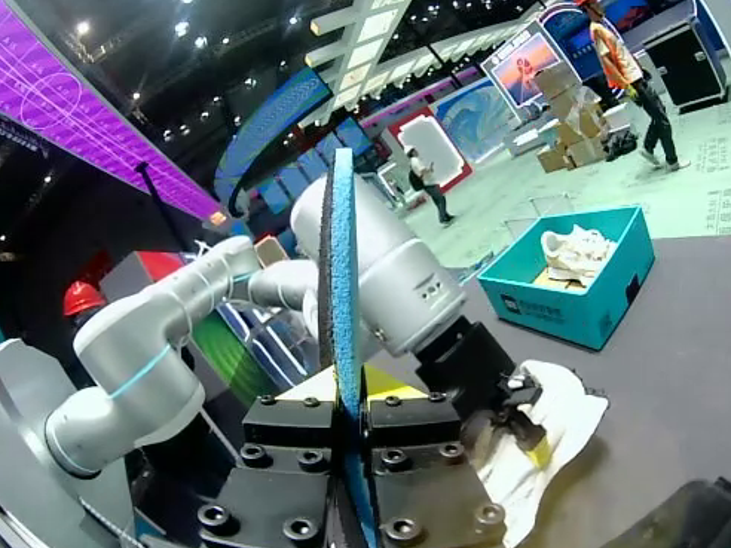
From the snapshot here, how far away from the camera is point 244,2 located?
387.4 centimetres

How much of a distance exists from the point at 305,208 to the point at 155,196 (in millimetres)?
8337

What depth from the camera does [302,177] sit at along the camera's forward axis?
290.08 inches

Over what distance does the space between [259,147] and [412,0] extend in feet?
17.63

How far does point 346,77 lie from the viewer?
23.285 feet

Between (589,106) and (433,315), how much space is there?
4.56 metres

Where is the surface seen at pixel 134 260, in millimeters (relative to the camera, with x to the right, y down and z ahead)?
(-3887, -159, 4278)

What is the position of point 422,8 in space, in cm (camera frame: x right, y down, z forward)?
(153.8, -658.1, 569.0)

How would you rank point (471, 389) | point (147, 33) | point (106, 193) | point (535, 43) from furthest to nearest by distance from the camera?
1. point (106, 193)
2. point (535, 43)
3. point (147, 33)
4. point (471, 389)

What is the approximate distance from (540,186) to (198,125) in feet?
24.44

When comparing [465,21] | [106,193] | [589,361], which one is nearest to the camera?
[589,361]

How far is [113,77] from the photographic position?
3.53m

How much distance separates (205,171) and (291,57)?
11.864 feet

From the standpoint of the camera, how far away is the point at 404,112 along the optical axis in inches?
291.72

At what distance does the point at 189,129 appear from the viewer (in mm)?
6271

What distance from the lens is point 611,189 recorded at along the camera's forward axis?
7.979ft

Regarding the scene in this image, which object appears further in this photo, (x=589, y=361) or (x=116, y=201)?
(x=116, y=201)

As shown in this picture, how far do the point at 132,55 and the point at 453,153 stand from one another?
756.6cm

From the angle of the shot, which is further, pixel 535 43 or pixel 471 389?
pixel 535 43

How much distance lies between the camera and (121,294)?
4.10 metres

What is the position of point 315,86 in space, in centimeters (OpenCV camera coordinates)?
(-117.5, -451.4, 658.5)

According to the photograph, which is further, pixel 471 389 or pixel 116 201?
pixel 116 201

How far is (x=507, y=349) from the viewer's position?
0.68 meters
